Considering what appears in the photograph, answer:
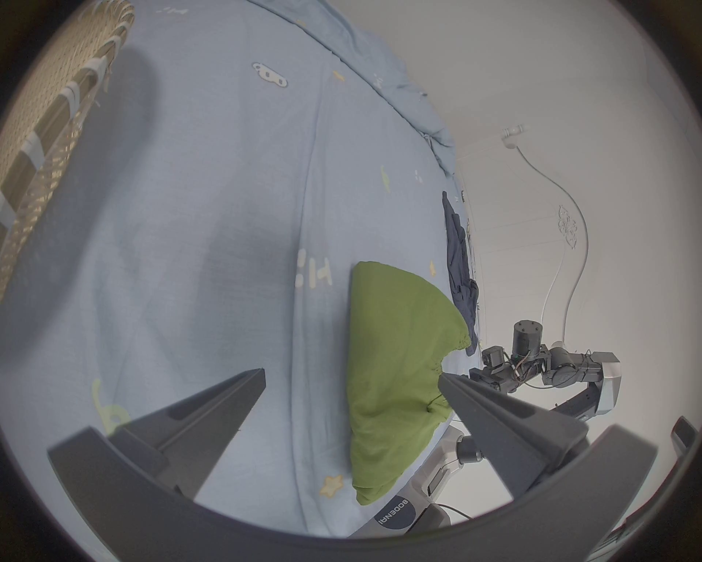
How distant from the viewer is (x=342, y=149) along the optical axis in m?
0.229

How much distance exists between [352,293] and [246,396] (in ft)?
0.442

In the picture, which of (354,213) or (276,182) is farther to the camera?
(354,213)

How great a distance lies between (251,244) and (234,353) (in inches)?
3.21

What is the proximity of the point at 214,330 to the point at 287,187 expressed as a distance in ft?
0.448

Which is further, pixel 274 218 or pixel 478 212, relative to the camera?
pixel 478 212

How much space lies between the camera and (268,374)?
131 millimetres

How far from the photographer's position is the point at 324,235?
189 millimetres

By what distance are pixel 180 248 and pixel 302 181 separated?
128 mm

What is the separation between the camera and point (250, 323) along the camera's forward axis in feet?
0.417

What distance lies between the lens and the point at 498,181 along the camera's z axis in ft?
2.753

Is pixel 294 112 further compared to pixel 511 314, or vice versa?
pixel 511 314

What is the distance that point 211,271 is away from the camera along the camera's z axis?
111 mm

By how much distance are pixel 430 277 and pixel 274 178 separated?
363 mm

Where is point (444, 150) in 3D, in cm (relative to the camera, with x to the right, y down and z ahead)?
(40.7, -57.2, 67.1)

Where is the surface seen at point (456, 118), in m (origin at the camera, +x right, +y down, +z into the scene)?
(0.803, -1.240, 1.041)

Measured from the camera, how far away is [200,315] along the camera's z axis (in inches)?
4.03

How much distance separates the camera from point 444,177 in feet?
2.373

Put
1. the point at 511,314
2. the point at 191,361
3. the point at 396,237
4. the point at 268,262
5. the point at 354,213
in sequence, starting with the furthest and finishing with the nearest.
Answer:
the point at 511,314
the point at 396,237
the point at 354,213
the point at 268,262
the point at 191,361

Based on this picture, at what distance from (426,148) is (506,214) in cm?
60.7

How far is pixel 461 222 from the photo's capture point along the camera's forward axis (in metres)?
0.826

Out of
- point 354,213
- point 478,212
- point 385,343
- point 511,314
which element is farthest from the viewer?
point 478,212

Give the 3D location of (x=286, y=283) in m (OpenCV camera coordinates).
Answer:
(-0.054, 0.002, 0.153)
